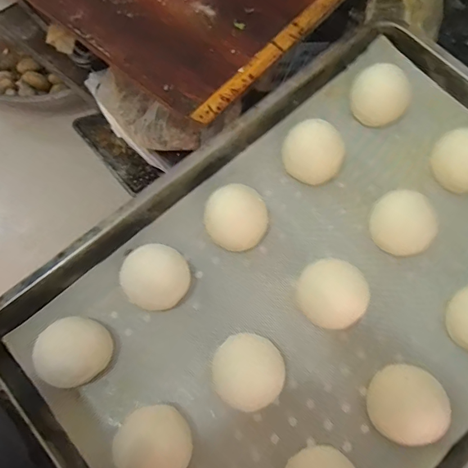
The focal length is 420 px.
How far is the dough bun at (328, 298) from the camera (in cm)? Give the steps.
Edge pixels: (295, 293), (370, 293)
Real size ≈ 7.5 cm
Size in the image = 370 − 295 = 75 px
Distance from the camera = focal length × real size / size in the image = 420 × 7.5 / 75 = 42.0 cm
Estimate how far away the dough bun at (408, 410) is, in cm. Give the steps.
Edge pixels: (365, 403), (450, 404)
Real size ≈ 7.5 cm
Size in the image = √((450 − 365)² + (404 − 403)²) = 85 px
Distance from the camera = focal length × real size / size in the image = 420 × 7.5 / 85 = 37.1 cm
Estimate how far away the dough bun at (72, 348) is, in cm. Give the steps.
Edge pixels: (32, 352), (113, 352)
Real size ≈ 7.9 cm
Size in the image = 113 − 32 = 81 px
Distance from the camera = focal length × real size / size in the image = 420 × 7.9 / 81 = 41.0 cm
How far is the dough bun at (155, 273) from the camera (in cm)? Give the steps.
Edge pixels: (118, 277), (191, 277)
Real size ≈ 7.5 cm
Size in the image = 191 − 118 = 73 px
Distance from the camera = focal length × real size / size in the image = 420 × 7.5 / 73 = 43.2 cm
